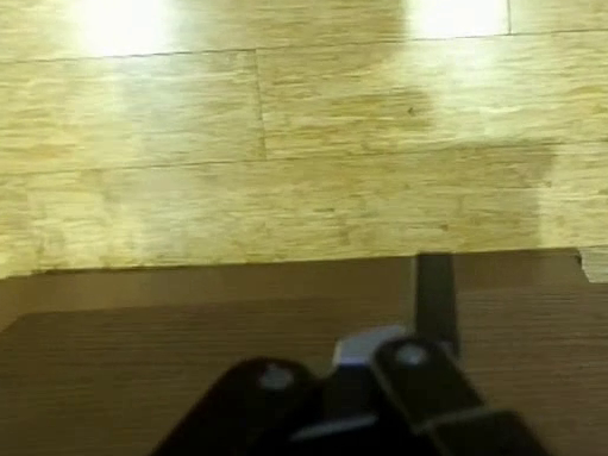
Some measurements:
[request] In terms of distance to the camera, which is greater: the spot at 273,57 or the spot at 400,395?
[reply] spot at 273,57
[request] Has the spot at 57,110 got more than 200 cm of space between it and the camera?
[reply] nope
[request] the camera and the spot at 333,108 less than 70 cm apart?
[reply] nope
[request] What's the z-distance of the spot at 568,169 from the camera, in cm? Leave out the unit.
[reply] 110.0
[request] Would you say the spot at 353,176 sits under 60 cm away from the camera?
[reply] nope
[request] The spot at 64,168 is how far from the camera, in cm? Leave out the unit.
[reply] 115.6
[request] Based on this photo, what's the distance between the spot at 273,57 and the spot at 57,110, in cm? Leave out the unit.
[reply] 27.7
